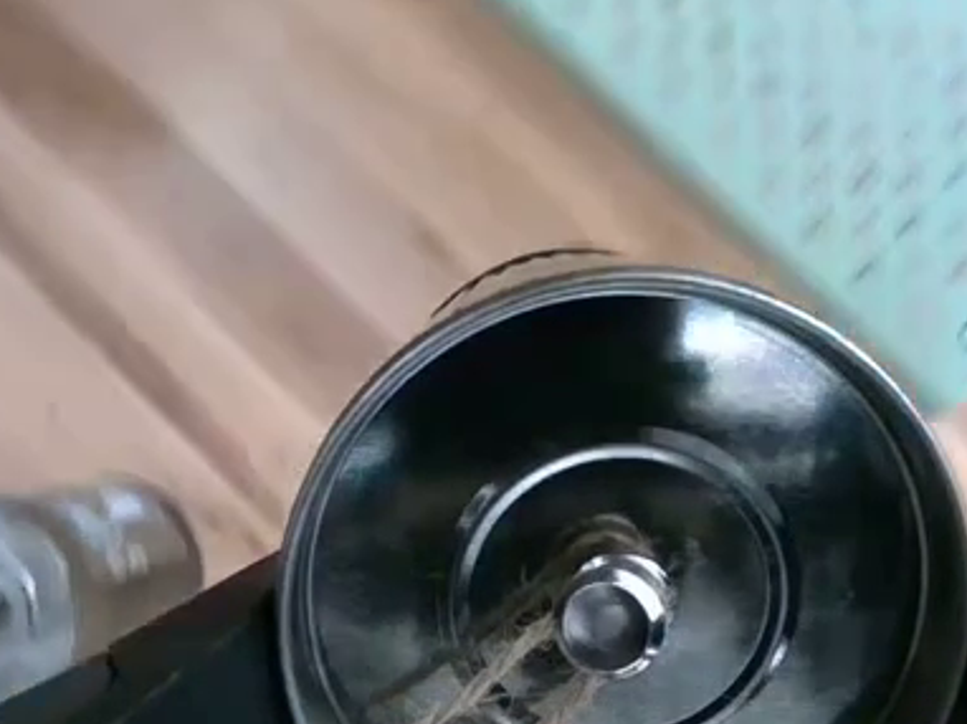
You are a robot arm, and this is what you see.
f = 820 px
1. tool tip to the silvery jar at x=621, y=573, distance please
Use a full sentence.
The gap from the gripper tips to the silvery jar at x=621, y=573 is around 3.0 centimeters.
